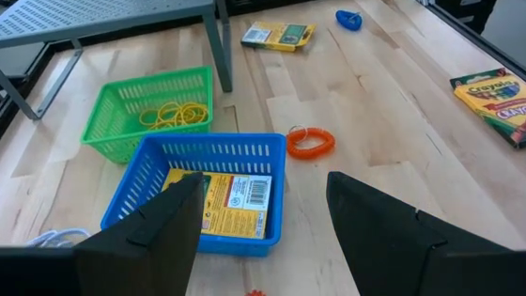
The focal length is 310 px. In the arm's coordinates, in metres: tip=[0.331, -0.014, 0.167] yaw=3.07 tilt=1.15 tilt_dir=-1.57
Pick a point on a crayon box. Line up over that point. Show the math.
Crayon box: pixel (224, 204)
Going straight down, the gripper lands: below the image
Offset right in the image ≈ -0.054 m
Offset up in the image ≈ 0.099 m
Image right, in the arm's axes = (cos(yaw), sin(yaw)) = (cos(3.07), sin(3.07)) = (-0.997, 0.072)
Image up, in the arm's axes = (-sin(yaw), cos(yaw)) = (-0.072, -0.997)
Move = offset right * image right + offset up * image up = -0.054 * (-0.997, 0.072) + 0.099 * (-0.072, -0.997) = (0.047, -0.103) m
Target = tip + move = (0.331, -0.014) + (0.047, -0.103) = (0.378, -0.117) m
Length of the move = sqrt(0.047^2 + (-0.103)^2) = 0.113 m
Lined up to begin with (within 0.02 m)? 0.113 >= 0.02, so no
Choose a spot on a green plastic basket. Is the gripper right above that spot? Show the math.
Green plastic basket: pixel (152, 111)
Going straight down, the gripper lands: below the image
Offset right in the image ≈ -0.164 m
Offset up in the image ≈ 0.261 m
Image right, in the arm's axes = (cos(yaw), sin(yaw)) = (cos(3.07), sin(3.07)) = (-0.997, 0.072)
Image up, in the arm's axes = (-sin(yaw), cos(yaw)) = (-0.072, -0.997)
Move = offset right * image right + offset up * image up = -0.164 * (-0.997, 0.072) + 0.261 * (-0.072, -0.997) = (0.145, -0.272) m
Target = tip + move = (0.331, -0.014) + (0.145, -0.272) = (0.476, -0.286) m
Length of the move = sqrt(0.145^2 + (-0.272)^2) = 0.308 m
Lined up (within 0.02 m)? 0.308 >= 0.02, so no
